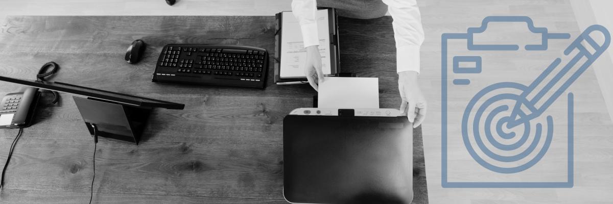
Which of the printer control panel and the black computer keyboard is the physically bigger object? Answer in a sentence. The black computer keyboard is the bigger object.
